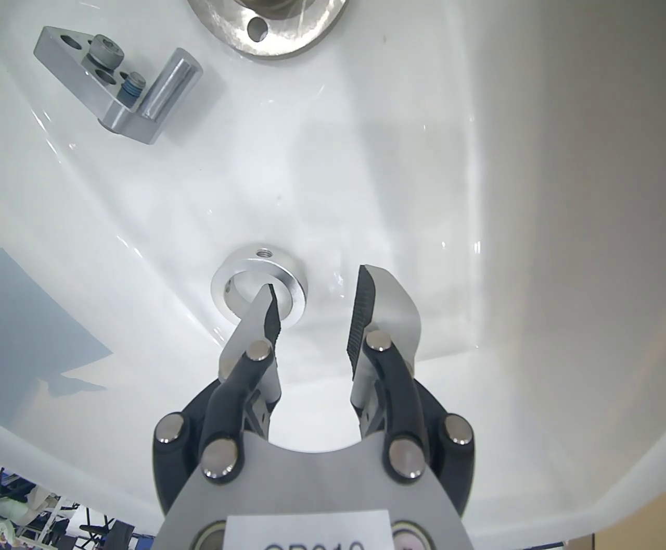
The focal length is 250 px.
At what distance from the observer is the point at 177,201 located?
12.6 cm

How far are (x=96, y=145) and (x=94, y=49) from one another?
4.4 cm

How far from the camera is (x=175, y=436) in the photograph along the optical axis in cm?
6.5

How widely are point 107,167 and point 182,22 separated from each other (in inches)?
2.87

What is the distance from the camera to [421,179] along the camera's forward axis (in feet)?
0.38

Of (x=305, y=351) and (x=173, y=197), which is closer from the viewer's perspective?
(x=173, y=197)

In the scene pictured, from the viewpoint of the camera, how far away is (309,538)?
0.04 meters

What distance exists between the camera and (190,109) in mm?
103

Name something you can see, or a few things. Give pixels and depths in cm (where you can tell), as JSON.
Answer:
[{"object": "metal ring", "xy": [283, 270]}, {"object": "clear bin", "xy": [442, 157]}, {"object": "flange", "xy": [264, 25], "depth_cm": 8.6}, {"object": "bracket block", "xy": [123, 87], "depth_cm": 8.7}]

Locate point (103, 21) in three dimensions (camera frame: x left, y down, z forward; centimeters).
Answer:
(8.3, -9.4, 8.5)

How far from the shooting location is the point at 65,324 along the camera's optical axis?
17.6 cm

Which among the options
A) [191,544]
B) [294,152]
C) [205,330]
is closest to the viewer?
[191,544]

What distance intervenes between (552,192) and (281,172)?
0.14 m

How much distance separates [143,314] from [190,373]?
0.204ft

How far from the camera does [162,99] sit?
0.308 ft

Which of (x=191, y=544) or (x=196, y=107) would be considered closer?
(x=191, y=544)

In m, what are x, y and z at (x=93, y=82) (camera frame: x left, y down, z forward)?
(0.078, -0.064, 0.080)

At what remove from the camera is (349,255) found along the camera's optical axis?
142mm
